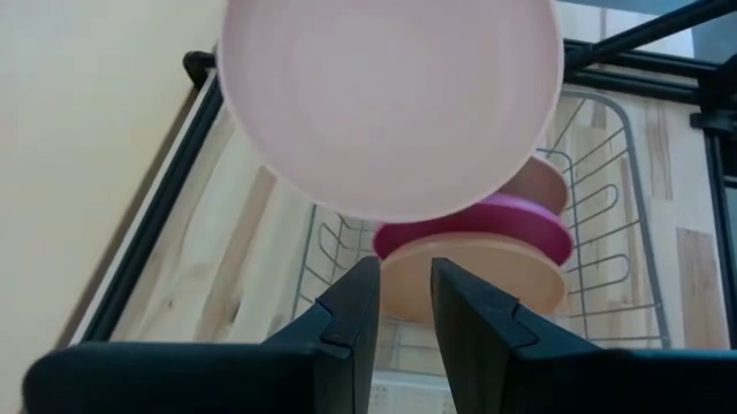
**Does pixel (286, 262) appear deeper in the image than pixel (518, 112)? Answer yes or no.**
Yes.

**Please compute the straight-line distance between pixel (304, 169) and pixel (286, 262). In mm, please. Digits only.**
294

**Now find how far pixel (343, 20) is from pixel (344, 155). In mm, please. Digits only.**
81

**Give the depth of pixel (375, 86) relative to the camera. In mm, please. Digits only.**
223

